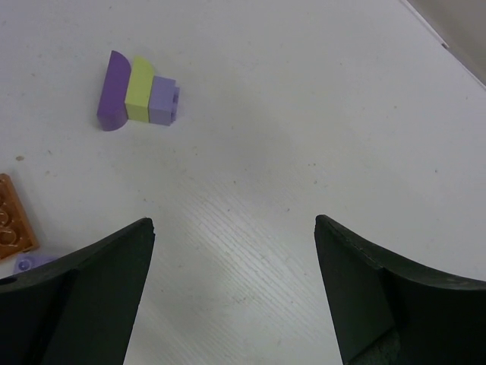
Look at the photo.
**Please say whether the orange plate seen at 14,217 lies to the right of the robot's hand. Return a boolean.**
False

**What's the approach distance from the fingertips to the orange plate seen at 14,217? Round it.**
2 inches.

